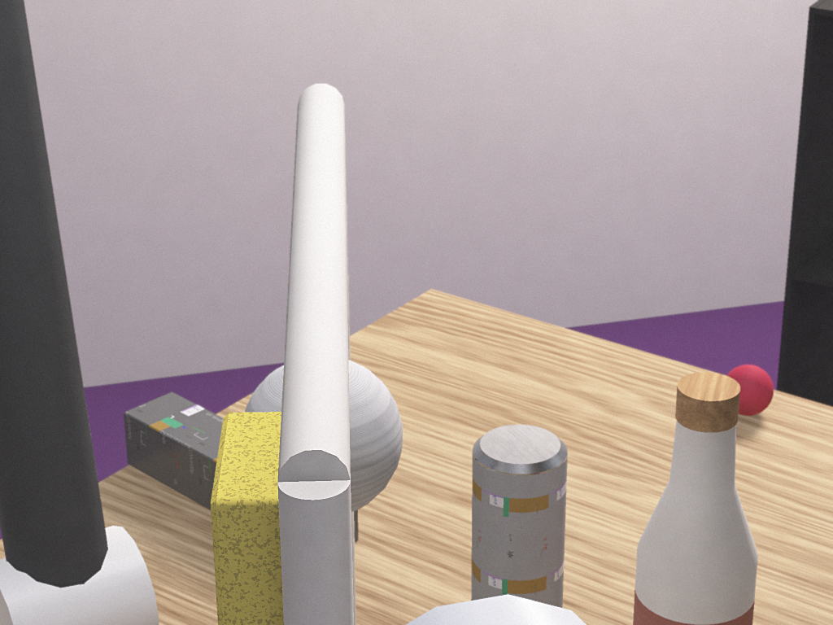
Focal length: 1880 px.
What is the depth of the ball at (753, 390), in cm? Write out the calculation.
Actual size ≈ 3.5 cm
Edges: (745, 365), (760, 412)
Apparent size = sqrt((760 - 745)^2 + (412 - 365)^2) = 49 px
Distance = focal length * actual size / apparent size = 1880 * 3.5 / 49 = 134.3 cm
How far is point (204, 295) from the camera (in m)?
3.31
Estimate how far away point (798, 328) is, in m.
2.25
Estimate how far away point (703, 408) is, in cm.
89.0
